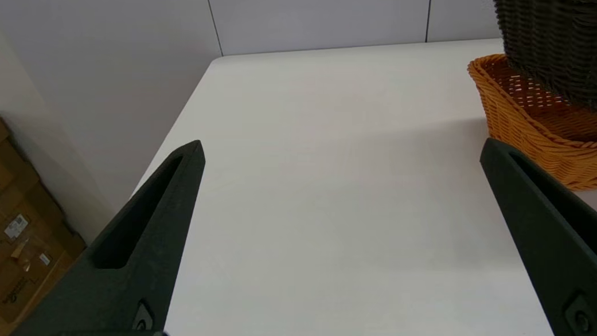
Input: How far back from the lens is the spot at (4, 127)?
Output: 36.5 in
Input: please estimate depth for the spot at (290, 289)
Output: 12.8 in
Input: Say which is more distant from the camera: the spot at (121, 280) or the spot at (411, 13).
Output: the spot at (411, 13)
